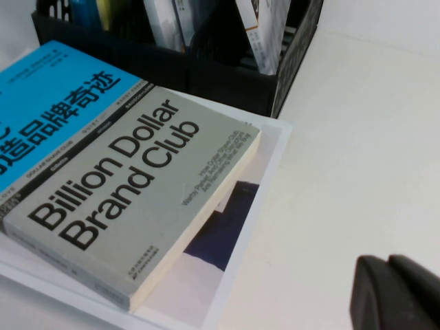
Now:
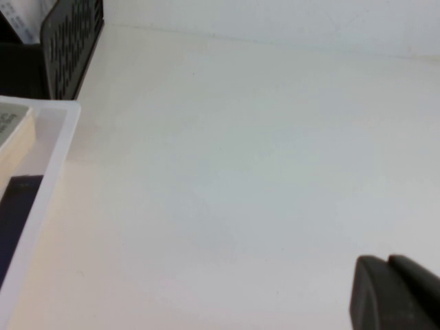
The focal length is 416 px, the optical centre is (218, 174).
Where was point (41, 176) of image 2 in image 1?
[258, 185]
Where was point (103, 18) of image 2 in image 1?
[317, 25]
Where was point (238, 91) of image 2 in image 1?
[436, 120]
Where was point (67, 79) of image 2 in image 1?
[282, 93]
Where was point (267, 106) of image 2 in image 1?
out of view
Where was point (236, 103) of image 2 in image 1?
[430, 133]
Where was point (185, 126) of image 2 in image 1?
[375, 149]
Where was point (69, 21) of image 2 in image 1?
[296, 45]
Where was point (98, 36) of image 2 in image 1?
[310, 43]
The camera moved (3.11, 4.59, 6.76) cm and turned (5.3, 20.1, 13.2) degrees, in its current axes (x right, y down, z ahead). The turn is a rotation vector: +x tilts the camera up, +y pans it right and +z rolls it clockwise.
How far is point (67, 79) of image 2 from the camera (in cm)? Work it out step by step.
Match in image 1: (282, 93)
Lens distortion: small
With the camera's turn undone = (282, 93) rotated by (-5.3, -20.1, -13.2) degrees = (120, 136)
Parallax in y = 136 - 79 = 57 px
Pixels from centre = 136 - 174 = -38 px
Depth = (focal length × move down - pixels from centre × move ahead) / parallax = (416 × 4.59 - (-38) × 6.76) / 57 = (1909.44 - (-256.88)) / 57 = 2166.32 / 57 = 38.0 cm
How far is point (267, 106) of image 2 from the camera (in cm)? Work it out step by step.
Match in image 1: out of view, so can't triangulate
Estimated depth ≈ 46.3 cm
